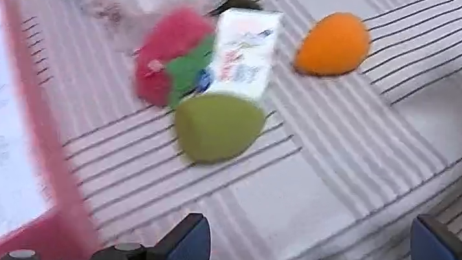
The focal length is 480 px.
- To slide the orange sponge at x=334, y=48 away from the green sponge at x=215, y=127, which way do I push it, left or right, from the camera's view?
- right
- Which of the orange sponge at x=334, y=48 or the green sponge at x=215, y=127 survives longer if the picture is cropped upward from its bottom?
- the orange sponge
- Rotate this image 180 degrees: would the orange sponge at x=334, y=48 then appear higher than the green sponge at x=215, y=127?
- no
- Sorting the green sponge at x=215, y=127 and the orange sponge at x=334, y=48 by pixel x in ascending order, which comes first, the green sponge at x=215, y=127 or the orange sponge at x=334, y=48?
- the green sponge
